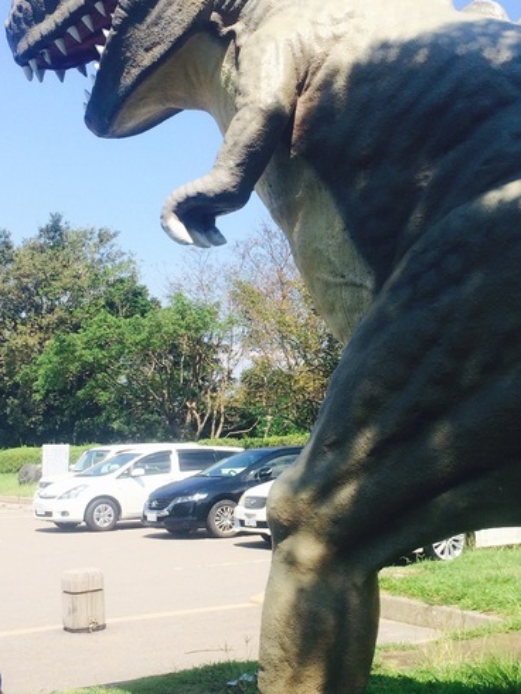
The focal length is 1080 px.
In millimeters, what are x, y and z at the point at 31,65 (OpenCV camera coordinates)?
(-861, -1063, 4178)

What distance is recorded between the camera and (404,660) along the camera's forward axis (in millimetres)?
6679

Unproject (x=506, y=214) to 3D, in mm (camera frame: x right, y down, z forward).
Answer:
(622, -336, 2710)

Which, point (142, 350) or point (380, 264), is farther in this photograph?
point (142, 350)

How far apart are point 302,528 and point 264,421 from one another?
31.0 meters

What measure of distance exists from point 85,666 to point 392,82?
19.2 ft

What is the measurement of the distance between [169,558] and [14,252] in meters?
34.5

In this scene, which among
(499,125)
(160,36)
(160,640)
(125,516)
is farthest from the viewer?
(125,516)

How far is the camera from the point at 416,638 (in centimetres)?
844

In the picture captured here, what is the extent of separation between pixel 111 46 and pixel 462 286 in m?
1.78

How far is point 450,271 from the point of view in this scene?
2787mm

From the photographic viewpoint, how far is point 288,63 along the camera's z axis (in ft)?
10.7

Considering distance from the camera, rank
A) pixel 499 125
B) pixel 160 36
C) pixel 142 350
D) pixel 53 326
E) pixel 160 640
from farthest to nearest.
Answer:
pixel 53 326 → pixel 142 350 → pixel 160 640 → pixel 160 36 → pixel 499 125

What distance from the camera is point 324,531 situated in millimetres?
2971

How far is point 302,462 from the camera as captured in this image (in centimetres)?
307

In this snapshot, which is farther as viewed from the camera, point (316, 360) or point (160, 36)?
point (316, 360)

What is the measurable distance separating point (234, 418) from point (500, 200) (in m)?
32.7

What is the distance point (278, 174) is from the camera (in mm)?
3434

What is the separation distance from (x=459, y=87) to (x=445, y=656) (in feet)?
14.0

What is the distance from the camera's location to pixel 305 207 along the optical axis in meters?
3.37

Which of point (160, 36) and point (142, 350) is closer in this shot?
point (160, 36)

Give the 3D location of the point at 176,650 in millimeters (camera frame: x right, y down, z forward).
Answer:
(-640, 2323, 8345)

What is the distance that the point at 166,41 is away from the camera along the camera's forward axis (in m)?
3.80
